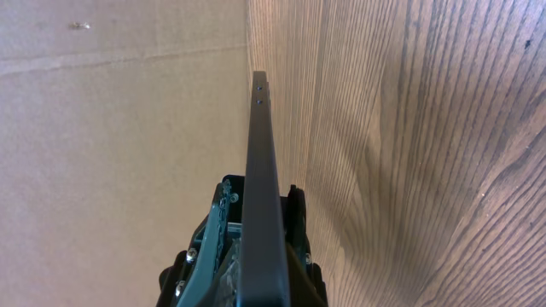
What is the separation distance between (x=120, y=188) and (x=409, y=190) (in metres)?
0.42

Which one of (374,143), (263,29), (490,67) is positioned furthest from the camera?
(263,29)

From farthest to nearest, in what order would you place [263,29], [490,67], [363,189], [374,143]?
1. [263,29]
2. [363,189]
3. [374,143]
4. [490,67]

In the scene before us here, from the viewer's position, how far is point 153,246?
1.754 feet

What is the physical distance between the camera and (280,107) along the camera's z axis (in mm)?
440

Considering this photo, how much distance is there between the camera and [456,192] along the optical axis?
26.3cm

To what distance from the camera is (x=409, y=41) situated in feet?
0.83

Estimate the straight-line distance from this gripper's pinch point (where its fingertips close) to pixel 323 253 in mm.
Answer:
417

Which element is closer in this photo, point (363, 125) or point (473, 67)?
point (473, 67)

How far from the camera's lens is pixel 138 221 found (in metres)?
0.49

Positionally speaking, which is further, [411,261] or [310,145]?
[310,145]

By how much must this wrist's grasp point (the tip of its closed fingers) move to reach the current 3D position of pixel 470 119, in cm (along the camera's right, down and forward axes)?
(17.0, -6.3, 13.9)

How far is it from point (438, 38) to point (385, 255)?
26.6 cm

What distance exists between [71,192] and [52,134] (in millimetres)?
93

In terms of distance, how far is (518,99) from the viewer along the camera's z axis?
0.671ft

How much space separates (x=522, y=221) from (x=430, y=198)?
0.240 ft

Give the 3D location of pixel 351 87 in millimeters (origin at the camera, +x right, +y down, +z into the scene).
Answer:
(94, -75, 319)

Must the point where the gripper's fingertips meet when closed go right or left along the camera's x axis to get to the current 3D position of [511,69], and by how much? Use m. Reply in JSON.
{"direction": "right", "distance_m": 0.178}

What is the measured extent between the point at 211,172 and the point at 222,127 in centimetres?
9.5

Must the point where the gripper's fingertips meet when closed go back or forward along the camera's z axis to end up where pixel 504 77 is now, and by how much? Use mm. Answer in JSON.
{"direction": "forward", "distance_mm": 112}

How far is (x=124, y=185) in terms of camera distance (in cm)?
44.3

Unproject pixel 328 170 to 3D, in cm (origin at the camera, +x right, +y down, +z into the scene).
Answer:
(8.3, 2.7, 39.7)

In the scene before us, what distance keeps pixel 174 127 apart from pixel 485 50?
403 millimetres

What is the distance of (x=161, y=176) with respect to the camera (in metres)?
0.48

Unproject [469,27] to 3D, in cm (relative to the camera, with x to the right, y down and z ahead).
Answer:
(15.5, -9.7, 21.4)

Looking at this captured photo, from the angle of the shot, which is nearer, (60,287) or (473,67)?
(473,67)

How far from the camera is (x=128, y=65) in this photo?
0.37 metres
